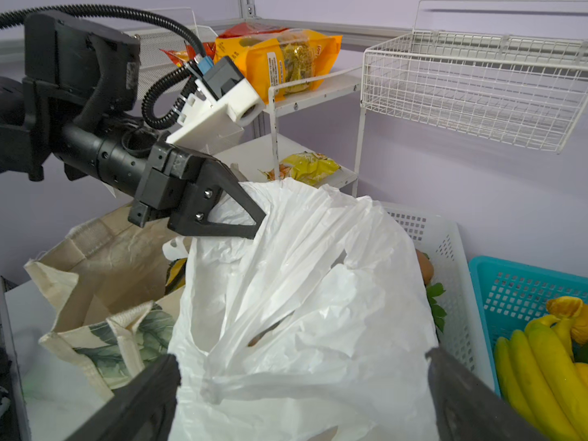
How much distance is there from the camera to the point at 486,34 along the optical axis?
40.3 centimetres

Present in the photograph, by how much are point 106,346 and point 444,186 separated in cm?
61.3

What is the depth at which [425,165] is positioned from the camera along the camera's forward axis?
58.2 centimetres

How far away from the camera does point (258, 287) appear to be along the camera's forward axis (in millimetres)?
187

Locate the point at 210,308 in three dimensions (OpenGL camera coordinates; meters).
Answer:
(-0.068, -0.066, -0.225)

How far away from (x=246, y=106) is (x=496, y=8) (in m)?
0.427

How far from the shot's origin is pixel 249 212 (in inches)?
9.63

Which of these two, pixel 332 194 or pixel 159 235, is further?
pixel 159 235

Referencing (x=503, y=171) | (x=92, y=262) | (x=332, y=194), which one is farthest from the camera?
(x=503, y=171)

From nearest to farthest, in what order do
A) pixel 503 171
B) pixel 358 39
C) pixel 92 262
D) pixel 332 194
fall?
pixel 332 194, pixel 92 262, pixel 503 171, pixel 358 39

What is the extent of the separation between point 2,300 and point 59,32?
0.630 m

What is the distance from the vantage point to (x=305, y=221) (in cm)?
21.2

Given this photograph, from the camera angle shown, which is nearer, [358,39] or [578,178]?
[578,178]

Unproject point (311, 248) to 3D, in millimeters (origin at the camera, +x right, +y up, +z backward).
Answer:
(12, -18, -197)

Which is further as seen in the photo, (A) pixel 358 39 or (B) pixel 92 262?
(A) pixel 358 39

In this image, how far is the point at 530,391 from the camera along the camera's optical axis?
1.152 feet

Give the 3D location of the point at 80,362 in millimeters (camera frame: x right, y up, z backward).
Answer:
(-200, -124, -264)

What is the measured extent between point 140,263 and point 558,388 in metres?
0.557

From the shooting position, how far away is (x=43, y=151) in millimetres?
230

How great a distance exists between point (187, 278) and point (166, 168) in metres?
0.085

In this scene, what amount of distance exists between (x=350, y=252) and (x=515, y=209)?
47.9cm

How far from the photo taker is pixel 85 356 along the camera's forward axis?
0.863ft

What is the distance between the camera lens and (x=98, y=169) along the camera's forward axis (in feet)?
0.786
